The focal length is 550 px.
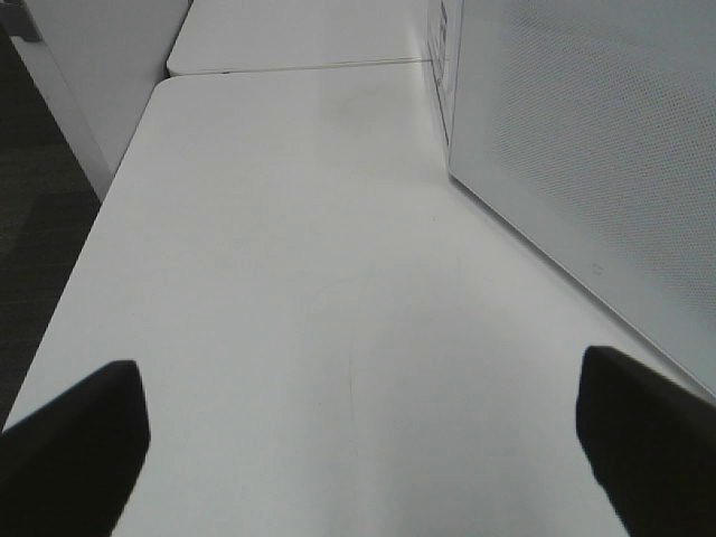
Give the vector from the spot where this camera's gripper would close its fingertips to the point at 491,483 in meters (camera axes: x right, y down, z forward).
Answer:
(0.086, 0.121, 0.233)

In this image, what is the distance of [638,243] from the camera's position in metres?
0.377

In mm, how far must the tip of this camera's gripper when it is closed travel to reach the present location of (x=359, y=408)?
288

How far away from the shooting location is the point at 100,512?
101mm

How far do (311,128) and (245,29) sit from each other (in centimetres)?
28.0

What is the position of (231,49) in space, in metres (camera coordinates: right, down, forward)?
(-0.176, -0.274, 0.783)

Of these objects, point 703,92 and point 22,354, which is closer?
point 703,92

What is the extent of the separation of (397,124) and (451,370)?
12.67 inches

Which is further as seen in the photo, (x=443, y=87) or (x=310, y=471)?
(x=443, y=87)

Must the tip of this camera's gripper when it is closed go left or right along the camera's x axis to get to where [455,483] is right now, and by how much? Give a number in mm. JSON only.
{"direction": "right", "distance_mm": 64}

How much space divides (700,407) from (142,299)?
0.455m

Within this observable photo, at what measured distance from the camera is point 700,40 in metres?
0.281

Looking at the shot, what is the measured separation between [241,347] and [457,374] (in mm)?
169

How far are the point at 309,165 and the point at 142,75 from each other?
0.899 feet

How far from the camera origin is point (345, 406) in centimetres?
39.7

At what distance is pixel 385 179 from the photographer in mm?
569

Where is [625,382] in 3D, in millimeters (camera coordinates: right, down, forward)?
(49, 25, 101)

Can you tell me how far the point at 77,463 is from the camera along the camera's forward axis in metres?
0.094

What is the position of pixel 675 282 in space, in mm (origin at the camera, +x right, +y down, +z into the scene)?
(209, 25, 365)

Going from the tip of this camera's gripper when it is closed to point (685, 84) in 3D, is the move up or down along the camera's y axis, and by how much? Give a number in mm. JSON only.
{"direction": "up", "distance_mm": 117}

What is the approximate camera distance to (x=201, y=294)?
47.8cm

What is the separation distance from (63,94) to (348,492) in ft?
1.480

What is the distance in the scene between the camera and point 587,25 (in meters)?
0.339

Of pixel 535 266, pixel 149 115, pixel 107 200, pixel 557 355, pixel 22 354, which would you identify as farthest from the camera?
pixel 22 354

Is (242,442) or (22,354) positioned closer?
(242,442)

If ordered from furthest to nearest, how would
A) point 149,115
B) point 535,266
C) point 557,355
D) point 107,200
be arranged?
point 149,115, point 107,200, point 535,266, point 557,355

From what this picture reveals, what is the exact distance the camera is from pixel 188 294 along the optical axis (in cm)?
47.9
